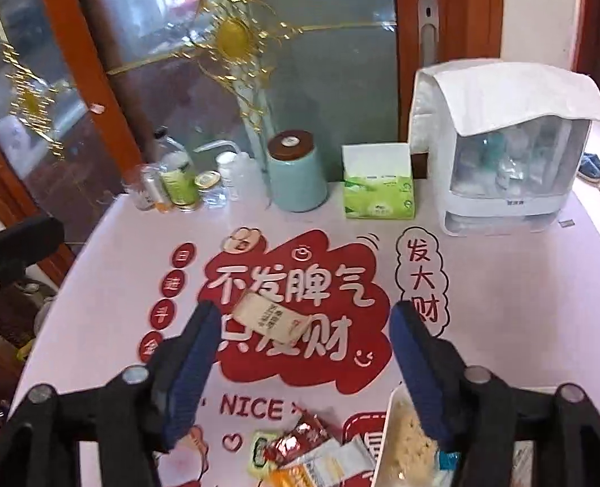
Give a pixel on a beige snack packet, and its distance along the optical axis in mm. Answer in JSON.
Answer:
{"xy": [271, 317], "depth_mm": 526}

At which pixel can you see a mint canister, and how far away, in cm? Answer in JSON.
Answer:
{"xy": [297, 171], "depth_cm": 61.0}

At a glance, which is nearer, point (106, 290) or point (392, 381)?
point (392, 381)

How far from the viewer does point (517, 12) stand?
398 millimetres

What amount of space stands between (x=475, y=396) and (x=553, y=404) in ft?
0.076

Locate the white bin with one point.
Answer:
[386, 443]

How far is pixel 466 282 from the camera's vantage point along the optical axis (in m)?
0.515

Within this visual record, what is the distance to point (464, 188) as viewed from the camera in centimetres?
48.7

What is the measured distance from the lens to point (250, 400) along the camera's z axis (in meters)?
0.454

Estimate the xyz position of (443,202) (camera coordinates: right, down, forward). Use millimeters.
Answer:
(231, -63, 520)

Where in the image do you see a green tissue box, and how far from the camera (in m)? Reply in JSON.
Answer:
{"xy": [378, 188], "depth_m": 0.599}

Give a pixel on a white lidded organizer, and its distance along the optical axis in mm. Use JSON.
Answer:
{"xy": [507, 154], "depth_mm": 445}

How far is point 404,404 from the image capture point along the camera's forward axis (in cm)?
39.0

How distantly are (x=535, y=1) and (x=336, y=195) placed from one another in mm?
548

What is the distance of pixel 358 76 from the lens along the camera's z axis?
1.904 feet

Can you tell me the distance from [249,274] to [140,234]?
30.1 centimetres

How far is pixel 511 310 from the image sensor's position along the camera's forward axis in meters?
0.465

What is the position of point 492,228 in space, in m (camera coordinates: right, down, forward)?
(0.344, -0.021, 0.552)

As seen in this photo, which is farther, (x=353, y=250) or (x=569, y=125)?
(x=353, y=250)

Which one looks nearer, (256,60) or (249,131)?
(256,60)

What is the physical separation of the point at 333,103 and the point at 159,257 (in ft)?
1.514

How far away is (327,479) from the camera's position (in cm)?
34.8
